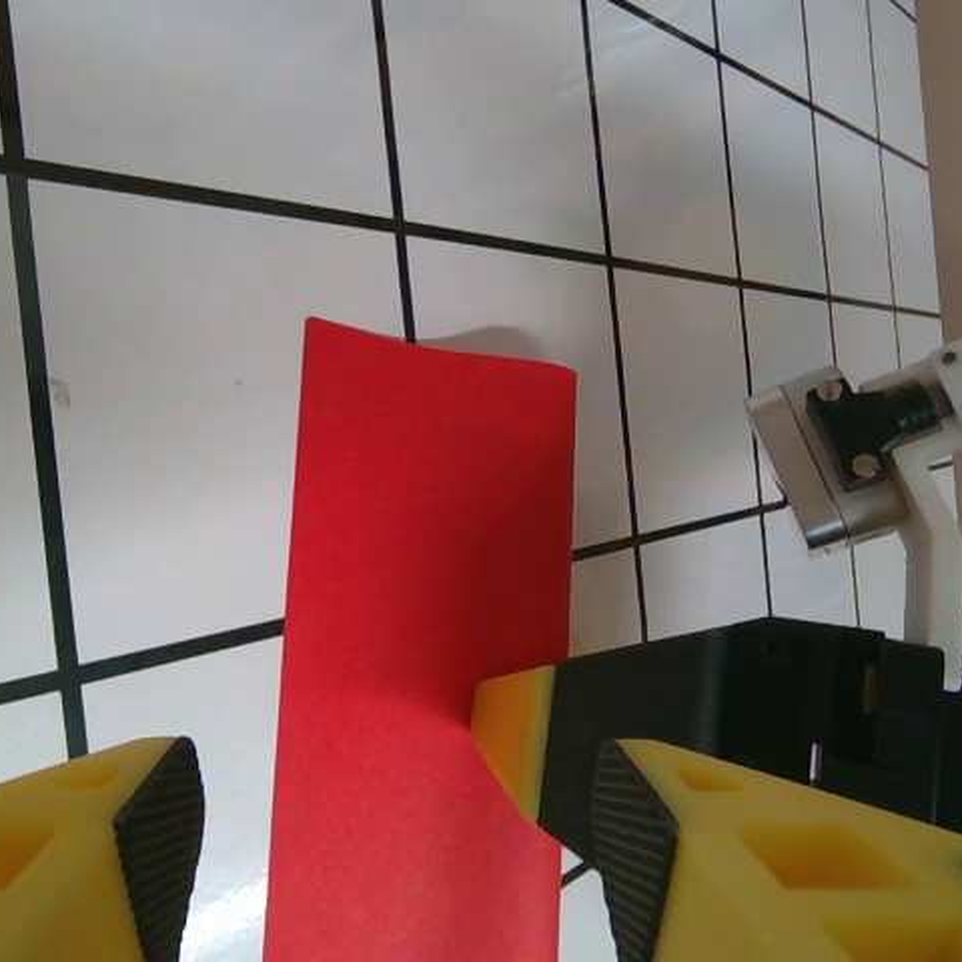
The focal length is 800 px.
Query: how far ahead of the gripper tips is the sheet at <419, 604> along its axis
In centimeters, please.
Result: 10.9
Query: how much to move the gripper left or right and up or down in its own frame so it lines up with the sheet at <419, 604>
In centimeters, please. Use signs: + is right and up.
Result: (0.7, -5.2)
